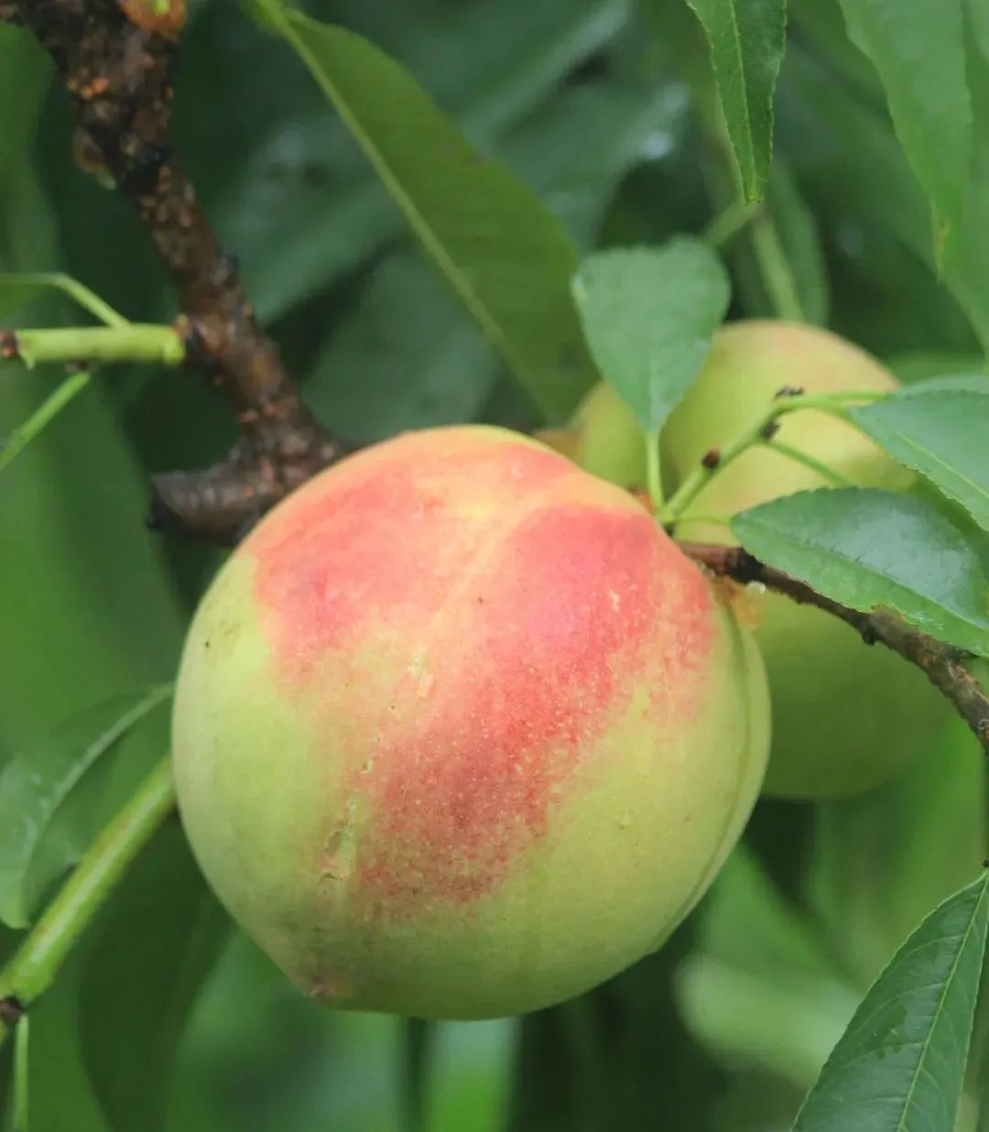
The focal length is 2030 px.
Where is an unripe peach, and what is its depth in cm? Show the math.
Location: (464, 730)
Endpoints: (206, 876), (713, 590)
Size in the image = √((713 - 206)² + (876 - 590)²) = 582 px
Real size ≈ 5.7 cm
Distance = focal length · real size / size in the image = 2030 · 5.7 / 582 = 19.9 cm
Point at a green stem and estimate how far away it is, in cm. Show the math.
Location: (761, 436)
Endpoints: (658, 513), (880, 393)
Size in the image = √((880 - 658)² + (513 - 393)²) = 252 px
Real size ≈ 2.7 cm
Distance = focal length · real size / size in the image = 2030 · 2.7 / 252 = 21.8 cm
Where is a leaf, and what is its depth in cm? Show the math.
Location: (461, 212)
Endpoints: (298, 13), (586, 386)
Size in the image = √((586 - 298)² + (386 - 13)²) = 471 px
Real size ≈ 6.0 cm
Distance = focal length · real size / size in the image = 2030 · 6.0 / 471 = 25.9 cm
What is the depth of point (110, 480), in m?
0.30
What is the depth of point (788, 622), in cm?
23.1
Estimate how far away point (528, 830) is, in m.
0.20
